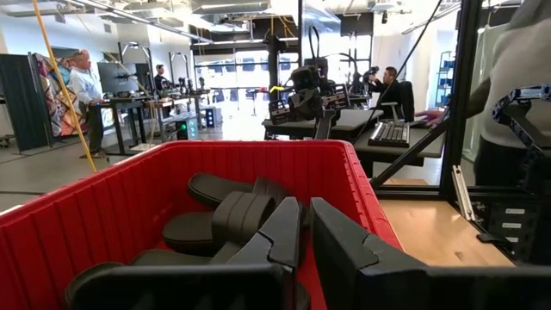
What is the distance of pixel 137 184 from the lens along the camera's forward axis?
516mm

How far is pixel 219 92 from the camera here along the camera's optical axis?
5.367m

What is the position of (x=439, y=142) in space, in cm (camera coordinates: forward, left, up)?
(90.8, -53.0, 5.0)

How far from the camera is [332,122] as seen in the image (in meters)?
0.972

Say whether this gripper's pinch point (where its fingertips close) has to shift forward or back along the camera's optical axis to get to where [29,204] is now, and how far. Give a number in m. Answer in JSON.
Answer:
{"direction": "forward", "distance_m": 0.220}

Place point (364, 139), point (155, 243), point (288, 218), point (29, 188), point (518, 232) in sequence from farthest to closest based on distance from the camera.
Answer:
point (29, 188) > point (364, 139) > point (518, 232) > point (155, 243) > point (288, 218)

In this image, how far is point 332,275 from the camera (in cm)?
7.7

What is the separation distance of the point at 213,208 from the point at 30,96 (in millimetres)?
5754

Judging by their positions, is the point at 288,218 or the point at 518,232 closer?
the point at 288,218

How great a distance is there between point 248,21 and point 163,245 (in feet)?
17.941

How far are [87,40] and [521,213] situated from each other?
257.57 inches

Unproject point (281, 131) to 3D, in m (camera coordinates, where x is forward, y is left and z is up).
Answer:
(1.341, -0.020, 0.127)

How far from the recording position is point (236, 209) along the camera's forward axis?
0.467 metres

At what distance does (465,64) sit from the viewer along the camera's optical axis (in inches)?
26.82

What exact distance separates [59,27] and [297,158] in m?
6.272

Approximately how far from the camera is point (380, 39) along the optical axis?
5.063m

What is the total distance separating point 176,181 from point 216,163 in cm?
10.2

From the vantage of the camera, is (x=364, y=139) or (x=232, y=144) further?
(x=364, y=139)

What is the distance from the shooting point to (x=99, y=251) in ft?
1.401

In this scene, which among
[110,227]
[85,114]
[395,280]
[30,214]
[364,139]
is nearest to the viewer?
[395,280]

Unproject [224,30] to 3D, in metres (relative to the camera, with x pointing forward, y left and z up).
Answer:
(5.344, 1.029, 2.449)

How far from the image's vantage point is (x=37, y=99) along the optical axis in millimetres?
4681

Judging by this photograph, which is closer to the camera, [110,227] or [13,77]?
[110,227]

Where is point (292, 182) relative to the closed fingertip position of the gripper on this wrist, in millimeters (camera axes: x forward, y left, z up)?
(517, -22, -35)

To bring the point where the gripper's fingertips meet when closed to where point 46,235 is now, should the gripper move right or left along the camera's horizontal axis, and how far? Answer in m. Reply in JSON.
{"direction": "left", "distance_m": 0.299}

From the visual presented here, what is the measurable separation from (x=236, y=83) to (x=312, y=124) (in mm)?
4340

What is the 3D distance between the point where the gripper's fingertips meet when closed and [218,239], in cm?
37.6
